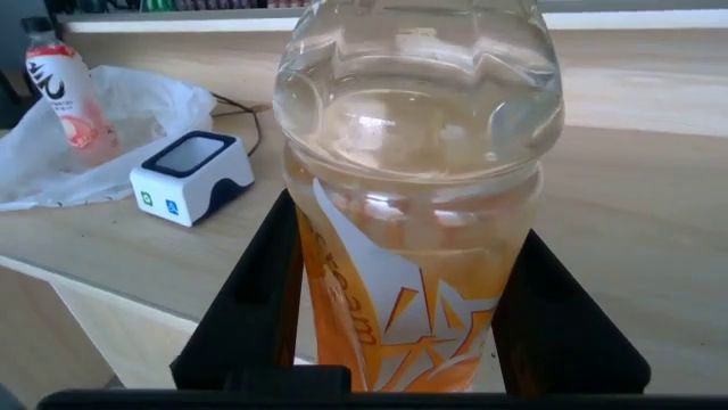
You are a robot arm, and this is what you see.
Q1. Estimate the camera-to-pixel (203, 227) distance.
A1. 43.7 centimeters.

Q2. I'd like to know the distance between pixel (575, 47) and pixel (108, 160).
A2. 70.7 centimeters.

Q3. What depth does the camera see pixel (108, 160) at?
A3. 59.0 centimeters.

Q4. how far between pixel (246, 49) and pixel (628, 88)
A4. 64.7 centimeters.

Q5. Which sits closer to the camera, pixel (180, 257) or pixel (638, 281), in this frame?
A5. Pixel (638, 281).

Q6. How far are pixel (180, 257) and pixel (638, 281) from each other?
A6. 43.4 centimeters.

